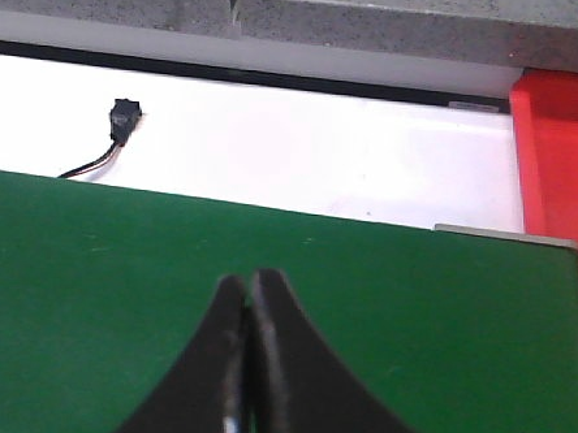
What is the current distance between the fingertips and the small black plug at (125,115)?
41 centimeters in a straight line.
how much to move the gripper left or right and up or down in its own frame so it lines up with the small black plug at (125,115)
It's 10 centimeters to the left and 8 centimeters down.
